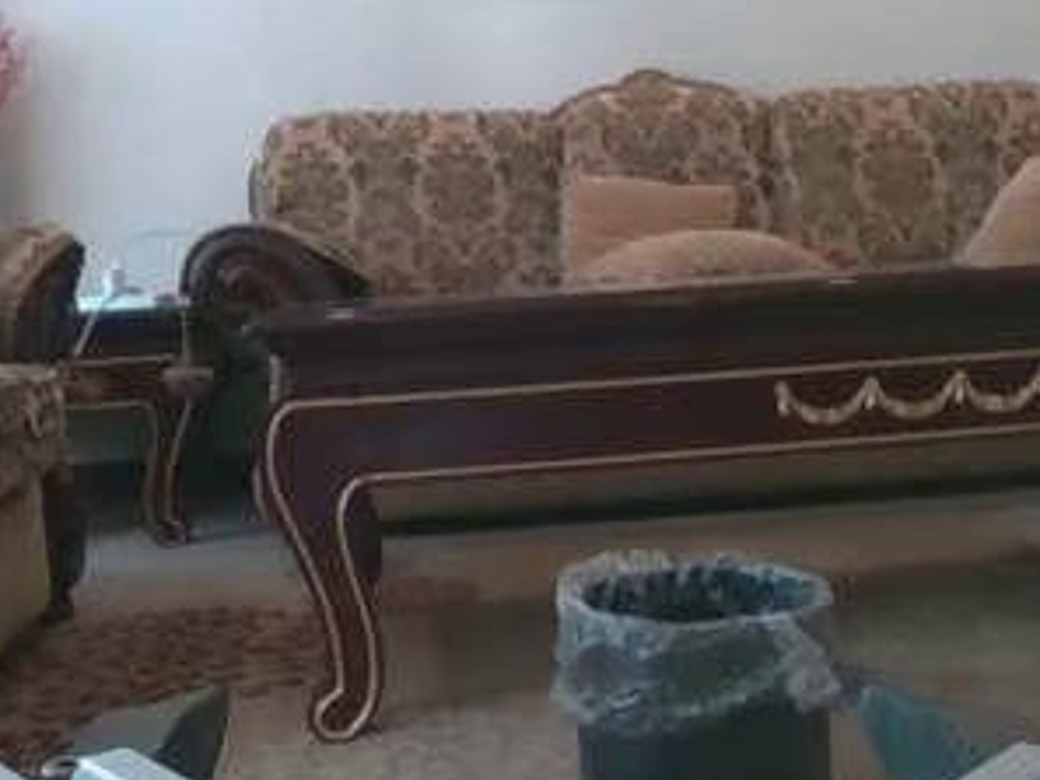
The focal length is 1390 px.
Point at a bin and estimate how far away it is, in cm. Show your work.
Pixel: (695, 690)
Edge pixels: (555, 692), (842, 692)
Apparent size = 842 - 555 = 287 px
Actual size ≈ 23.7 cm
Distance from the camera = focal length × actual size / apparent size = 1390 × 23.7 / 287 = 114.8 cm
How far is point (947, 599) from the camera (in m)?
2.13
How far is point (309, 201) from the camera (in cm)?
343.1
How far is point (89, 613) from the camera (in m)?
2.38
